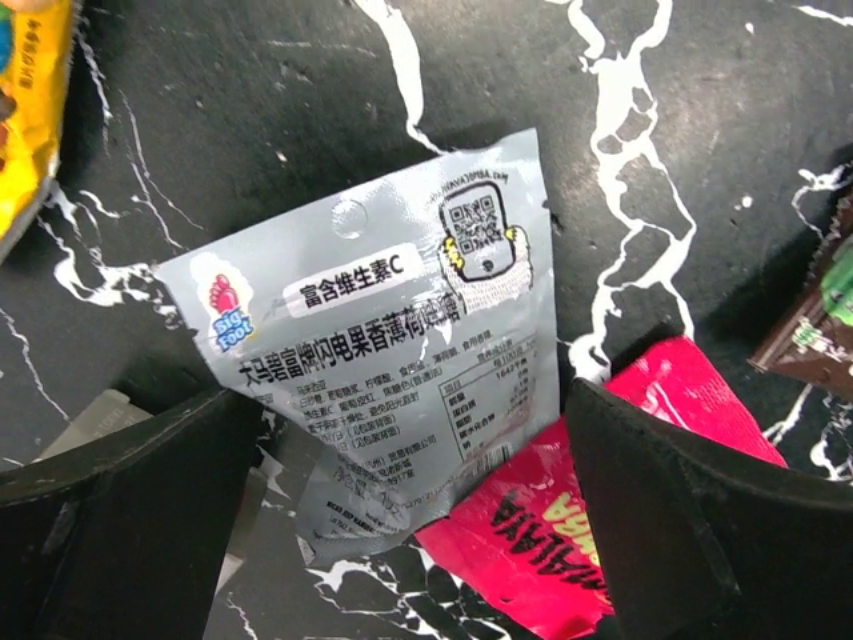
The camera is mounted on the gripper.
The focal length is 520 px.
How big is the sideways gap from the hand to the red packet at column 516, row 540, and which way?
right: 3.2 centimetres
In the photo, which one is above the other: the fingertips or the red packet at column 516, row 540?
the fingertips
